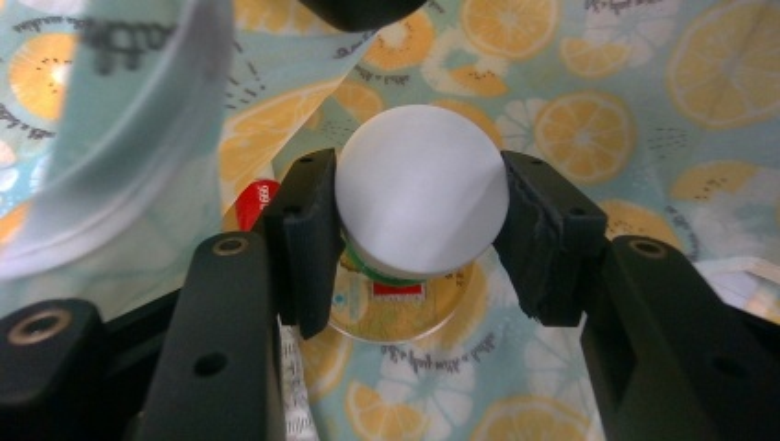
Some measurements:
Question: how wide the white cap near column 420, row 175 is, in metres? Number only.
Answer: 0.038

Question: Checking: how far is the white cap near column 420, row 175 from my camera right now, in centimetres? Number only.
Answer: 8.4

